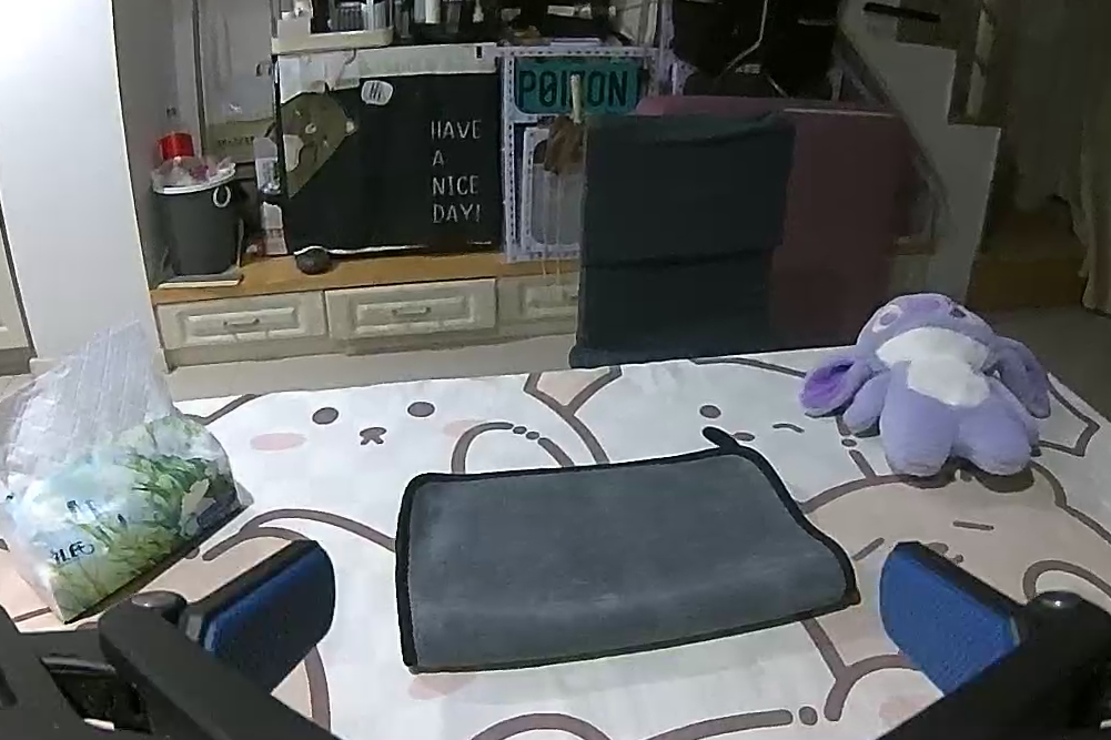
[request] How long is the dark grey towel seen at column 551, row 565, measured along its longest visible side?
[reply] 30.2 centimeters
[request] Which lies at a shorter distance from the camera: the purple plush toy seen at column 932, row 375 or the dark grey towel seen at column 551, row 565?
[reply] the dark grey towel
